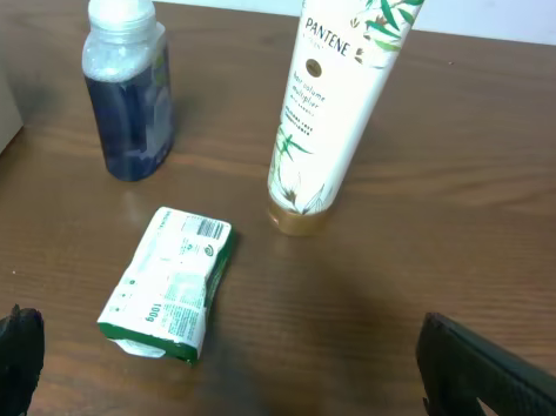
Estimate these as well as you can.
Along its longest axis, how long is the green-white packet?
Approximately 3.5 in.

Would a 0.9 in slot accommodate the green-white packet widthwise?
No.

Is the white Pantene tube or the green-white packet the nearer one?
The white Pantene tube.

